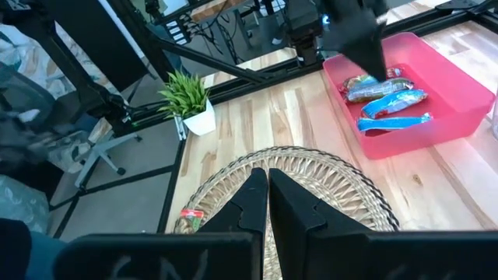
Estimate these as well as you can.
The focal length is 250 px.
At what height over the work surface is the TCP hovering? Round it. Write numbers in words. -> twenty-nine centimetres
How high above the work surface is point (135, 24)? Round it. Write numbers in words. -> twenty-seven centimetres
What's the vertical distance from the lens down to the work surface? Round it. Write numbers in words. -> thirty-eight centimetres
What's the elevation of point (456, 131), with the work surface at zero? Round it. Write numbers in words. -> two centimetres
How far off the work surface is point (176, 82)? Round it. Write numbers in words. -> fifteen centimetres
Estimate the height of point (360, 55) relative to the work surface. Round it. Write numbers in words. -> eighteen centimetres
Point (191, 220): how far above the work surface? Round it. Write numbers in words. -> two centimetres
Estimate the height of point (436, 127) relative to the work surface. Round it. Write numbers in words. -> four centimetres
